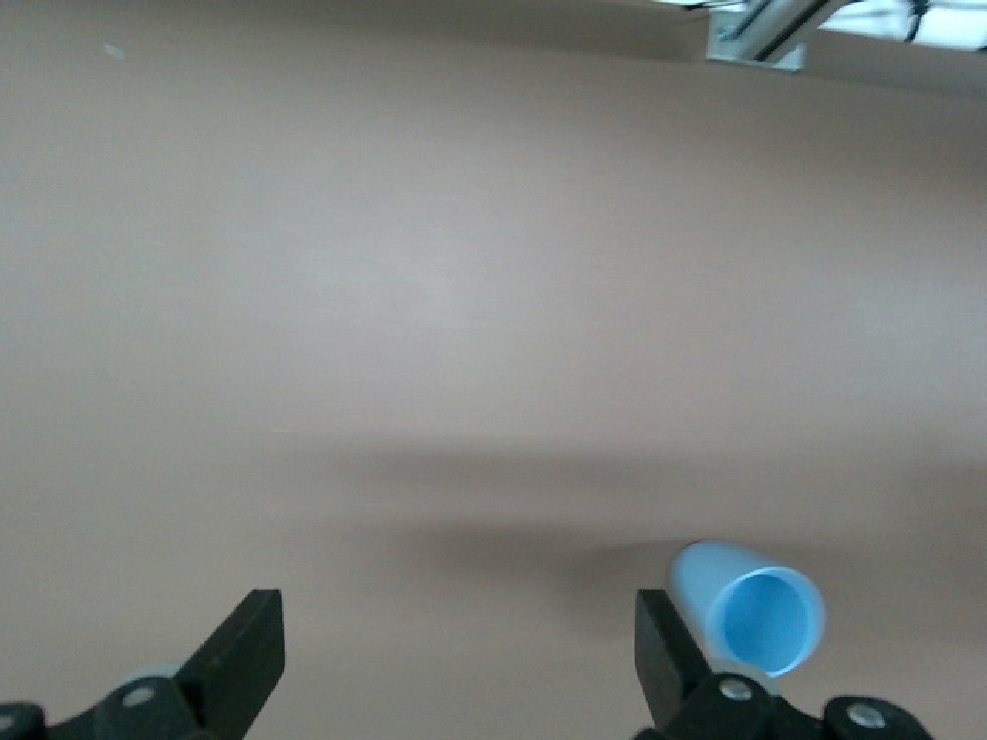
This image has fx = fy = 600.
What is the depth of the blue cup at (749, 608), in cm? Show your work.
Physical size ≈ 11.2 cm
Opposite edges: (672, 582), (820, 633)
Apparent size = √((820 − 672)² + (633 − 582)²) = 157 px
Distance = focal length × physical size ÷ apparent size = 600 × 11.2 ÷ 157 = 42.8 cm
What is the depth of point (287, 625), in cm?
49.1
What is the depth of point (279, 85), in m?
0.461
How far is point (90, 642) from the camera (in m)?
0.478
